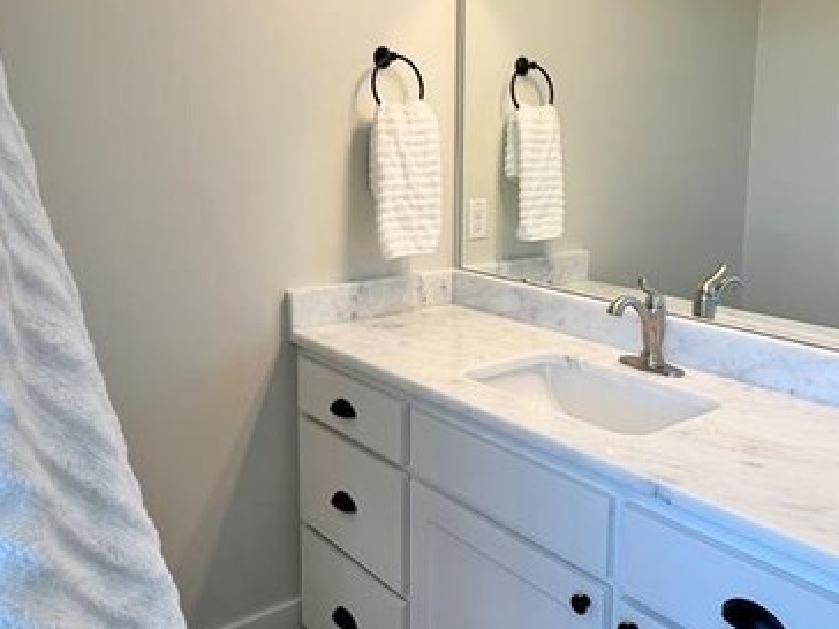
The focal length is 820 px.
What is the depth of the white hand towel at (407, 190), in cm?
199.8
